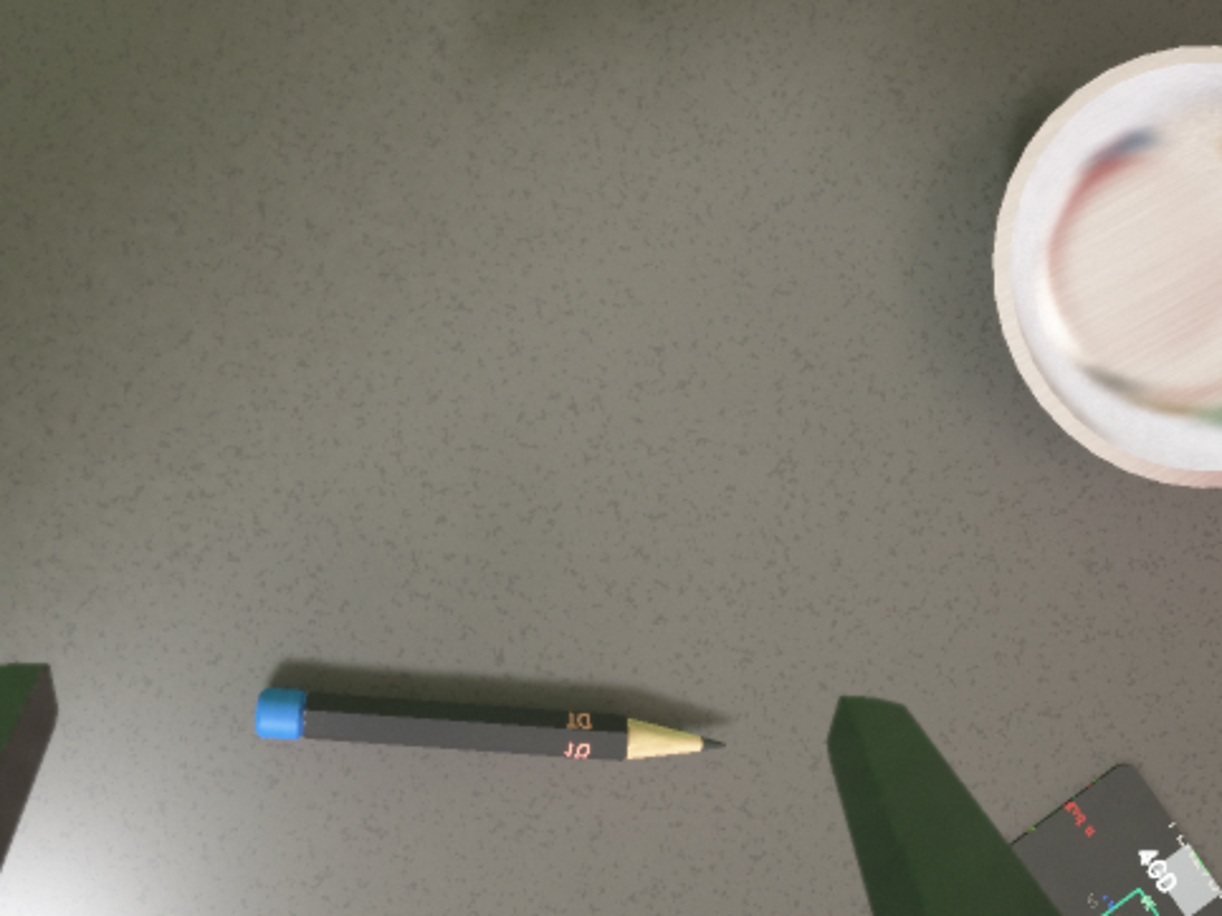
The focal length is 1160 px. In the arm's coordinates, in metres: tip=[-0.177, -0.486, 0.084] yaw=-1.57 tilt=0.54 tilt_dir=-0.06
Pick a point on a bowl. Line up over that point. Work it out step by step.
Bowl: at (1197, 266)
Where the gripper would land: (433, 527)
Offset right in the picture ≈ 0.145 m
Offset up in the picture ≈ 0.056 m
Picture right, in the arm's axes = (cos(yaw), sin(yaw)) = (cos(-1.57), sin(-1.57)) = (0.001, -1.000)
Picture up, in the arm's axes = (-sin(yaw), cos(yaw)) = (1.000, 0.001)
Move = offset right × picture right + offset up × picture up = 0.145 × (0.001, -1.000) + 0.056 × (1.000, 0.001) = (0.056, -0.145) m
Goal = tip + move = (-0.177, -0.486) + (0.056, -0.145) = (-0.121, -0.631) m
Distance to move = √(0.056² + (-0.145)²) = 0.155 m
Lined up before moving (within 0.02 m)? 0.155 ≥ 0.02, so no
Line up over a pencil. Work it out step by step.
Pencil: at (466, 727)
Where the gripper would land: (433, 527)
Offset right in the picture ≈ 0.007 m
Offset up in the picture ≈ -0.035 m
Picture right, in the arm's axes = (cos(yaw), sin(yaw)) = (cos(-1.57), sin(-1.57)) = (0.001, -1.000)
Picture up, in the arm's axes = (-sin(yaw), cos(yaw)) = (1.000, 0.001)
Move = offset right × picture right + offset up × picture up = 0.007 × (0.001, -1.000) + (-0.035) × (1.000, 0.001) = (-0.035, -0.007) m
Goal = tip + move = (-0.177, -0.486) + (-0.035, -0.007) = (-0.212, -0.493) m
Distance to move = √((-0.035)² + (-0.007)²) = 0.036 m
Lined up before moving (within 0.02 m)? 0.036 ≥ 0.02, so no
